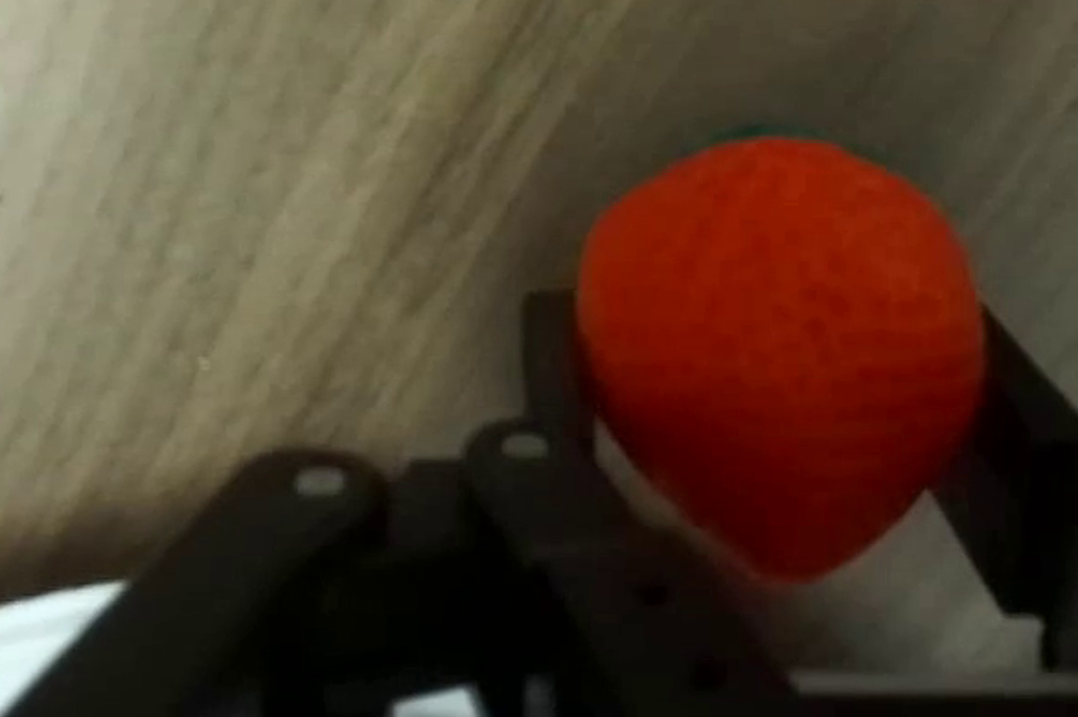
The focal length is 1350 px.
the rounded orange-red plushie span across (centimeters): 4.5
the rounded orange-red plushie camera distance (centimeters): 14.0
